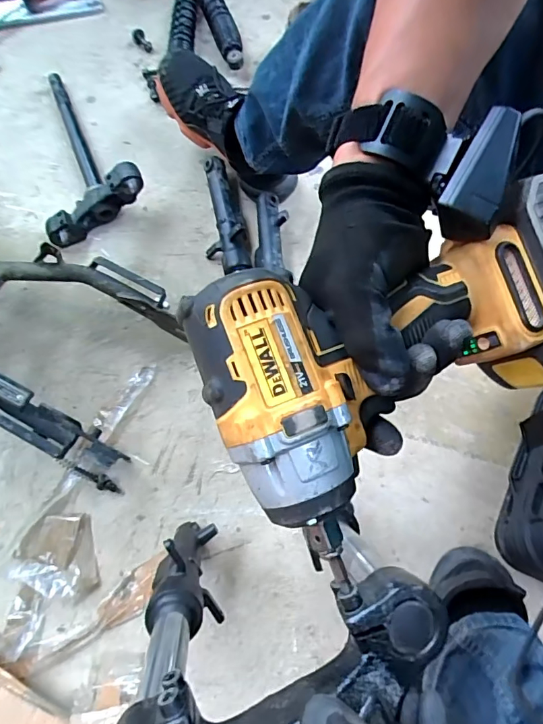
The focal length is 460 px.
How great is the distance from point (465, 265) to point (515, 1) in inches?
5.87

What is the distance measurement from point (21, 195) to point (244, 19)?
0.58 m

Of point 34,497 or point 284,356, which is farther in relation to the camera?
point 34,497

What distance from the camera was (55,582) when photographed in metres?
0.55

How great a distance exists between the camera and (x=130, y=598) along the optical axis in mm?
545

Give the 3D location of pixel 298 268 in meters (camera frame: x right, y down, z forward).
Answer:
(0.042, -0.145, 0.716)

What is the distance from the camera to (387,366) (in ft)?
0.73

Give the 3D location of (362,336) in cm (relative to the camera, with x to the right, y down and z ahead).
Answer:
(4.3, -1.2, 22.0)

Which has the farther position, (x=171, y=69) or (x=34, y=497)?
(x=171, y=69)

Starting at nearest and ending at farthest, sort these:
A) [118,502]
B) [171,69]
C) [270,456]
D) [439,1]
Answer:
[270,456] → [439,1] → [118,502] → [171,69]

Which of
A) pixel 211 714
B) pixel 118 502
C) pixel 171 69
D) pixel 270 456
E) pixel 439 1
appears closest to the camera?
pixel 270 456

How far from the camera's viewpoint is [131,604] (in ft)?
1.78

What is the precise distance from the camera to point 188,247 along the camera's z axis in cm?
73.8

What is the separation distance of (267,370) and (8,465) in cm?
55.0

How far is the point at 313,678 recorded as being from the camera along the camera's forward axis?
225 mm

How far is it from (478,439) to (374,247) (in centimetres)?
45.6

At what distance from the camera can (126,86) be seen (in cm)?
88.7

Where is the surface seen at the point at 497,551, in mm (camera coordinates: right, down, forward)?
(268, 224, 549)

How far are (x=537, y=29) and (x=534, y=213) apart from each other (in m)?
0.14

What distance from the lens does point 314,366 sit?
0.22m

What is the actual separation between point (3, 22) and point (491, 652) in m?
1.35

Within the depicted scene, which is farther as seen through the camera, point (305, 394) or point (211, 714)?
point (211, 714)

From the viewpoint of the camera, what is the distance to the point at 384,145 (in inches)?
9.72
